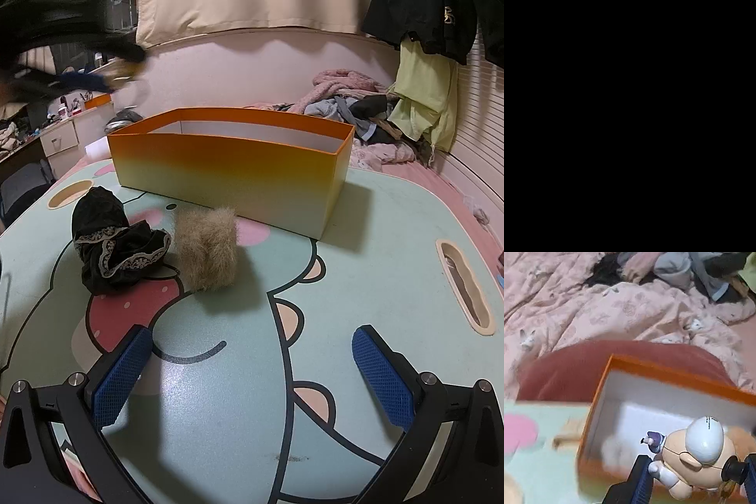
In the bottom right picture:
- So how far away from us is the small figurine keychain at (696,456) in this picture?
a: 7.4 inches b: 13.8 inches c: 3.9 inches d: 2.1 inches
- c: 3.9 inches
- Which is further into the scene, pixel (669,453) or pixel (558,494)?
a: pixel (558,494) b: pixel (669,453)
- a: pixel (558,494)
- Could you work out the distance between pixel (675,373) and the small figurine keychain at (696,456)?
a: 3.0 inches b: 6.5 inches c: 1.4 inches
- b: 6.5 inches
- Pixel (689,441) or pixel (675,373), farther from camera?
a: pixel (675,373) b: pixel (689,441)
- a: pixel (675,373)
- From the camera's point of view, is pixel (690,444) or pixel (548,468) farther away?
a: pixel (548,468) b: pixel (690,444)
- a: pixel (548,468)
